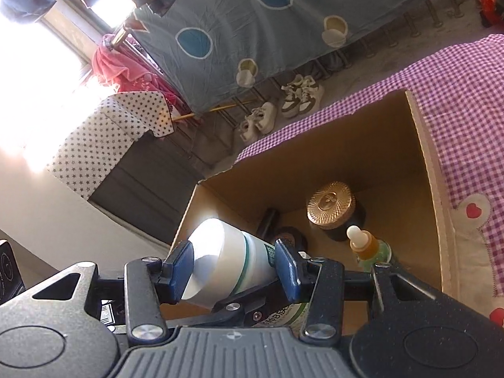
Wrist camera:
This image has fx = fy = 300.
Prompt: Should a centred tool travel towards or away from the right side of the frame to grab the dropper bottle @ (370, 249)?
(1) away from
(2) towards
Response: (2)

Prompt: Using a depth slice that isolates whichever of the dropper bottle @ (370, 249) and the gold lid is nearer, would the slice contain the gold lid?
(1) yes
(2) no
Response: (2)

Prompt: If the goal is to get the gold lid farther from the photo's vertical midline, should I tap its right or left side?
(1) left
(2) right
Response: (1)

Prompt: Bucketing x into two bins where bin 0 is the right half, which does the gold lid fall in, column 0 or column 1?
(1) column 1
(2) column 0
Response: (2)

